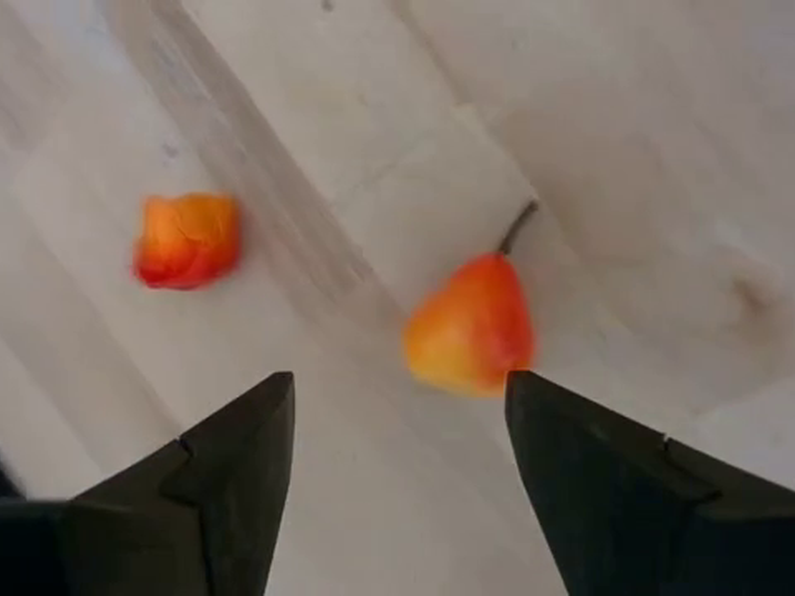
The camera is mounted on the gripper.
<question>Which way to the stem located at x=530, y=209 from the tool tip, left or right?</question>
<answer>right</answer>
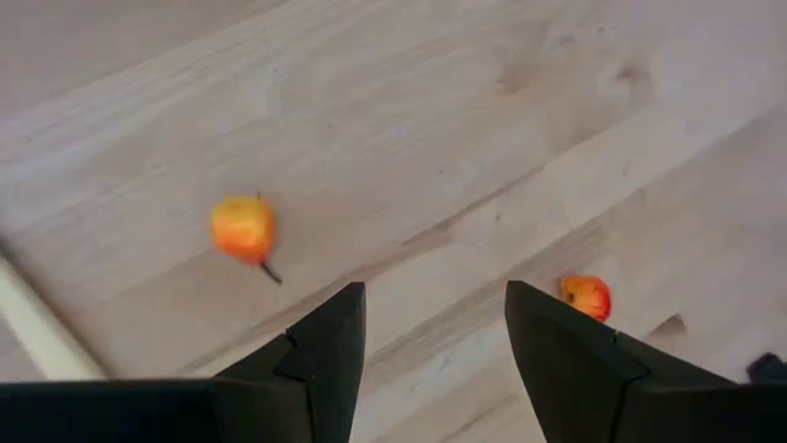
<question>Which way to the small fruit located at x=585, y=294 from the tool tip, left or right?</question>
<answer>right</answer>
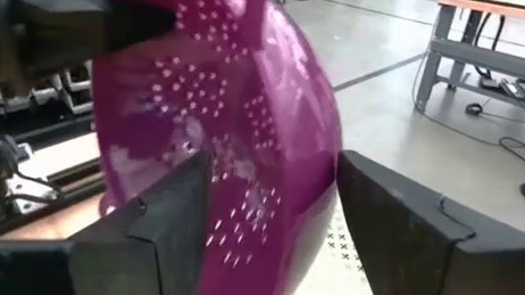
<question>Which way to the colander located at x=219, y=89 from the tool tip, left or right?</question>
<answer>left</answer>
